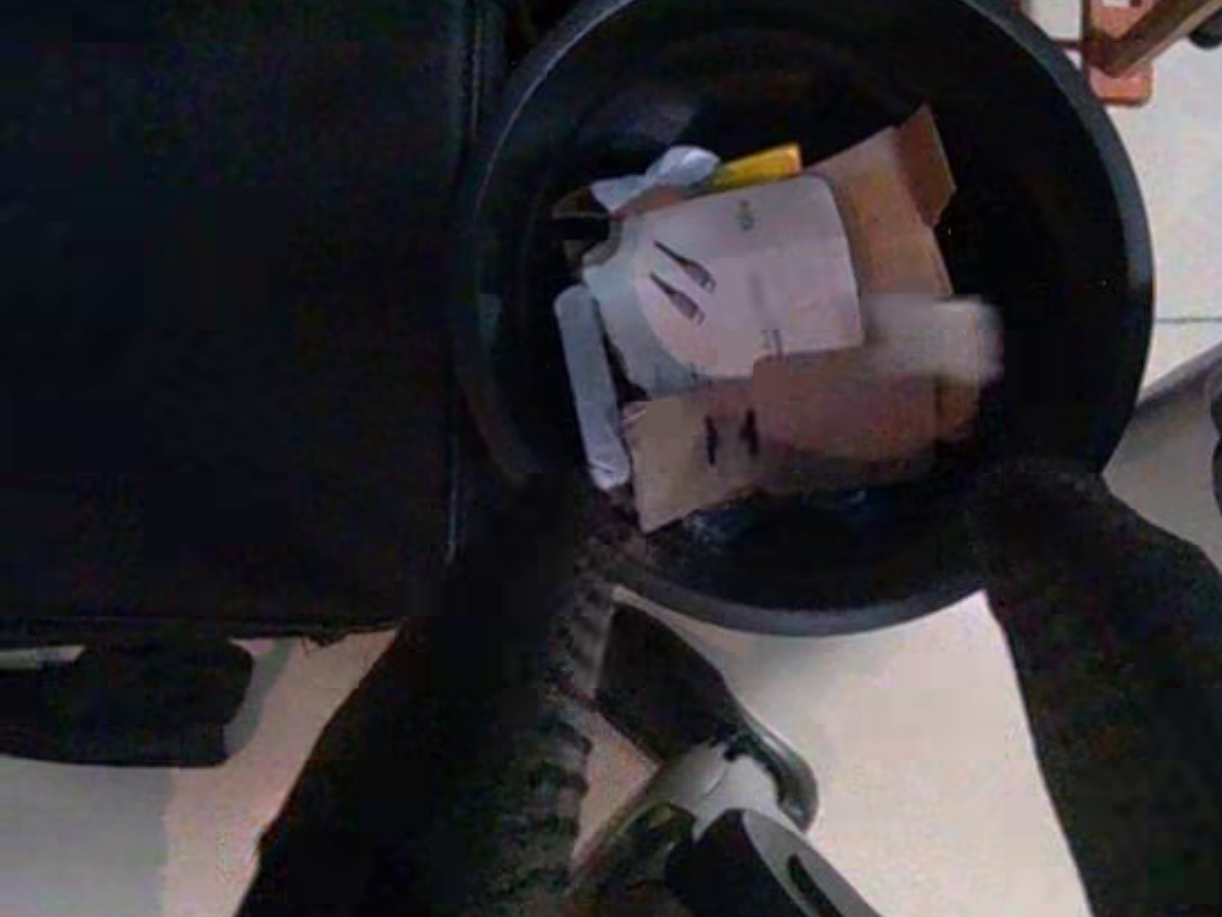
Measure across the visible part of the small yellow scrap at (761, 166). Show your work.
Real size: about 4.6 cm
Edge pixels: (709, 180), (800, 157)
Apparent size = sqrt((800 - 709)^2 + (180 - 157)^2) = 94 px
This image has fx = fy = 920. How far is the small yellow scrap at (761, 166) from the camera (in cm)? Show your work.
Distance = focal length * real size / apparent size = 920 * 4.6 / 94 = 45.0 cm
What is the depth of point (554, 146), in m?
0.360
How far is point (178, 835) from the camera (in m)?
0.545
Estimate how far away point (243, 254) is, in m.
0.325
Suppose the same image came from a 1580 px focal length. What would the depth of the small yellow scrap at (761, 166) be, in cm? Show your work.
Distance = focal length * real size / apparent size = 1580 * 4.6 / 94 = 77.3 cm
